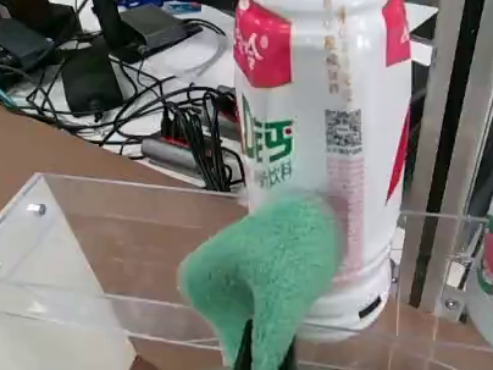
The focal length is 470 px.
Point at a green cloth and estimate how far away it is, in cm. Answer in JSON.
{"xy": [264, 272], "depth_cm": 14.2}
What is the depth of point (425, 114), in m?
0.301
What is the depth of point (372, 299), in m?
0.205
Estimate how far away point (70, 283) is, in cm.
30.7
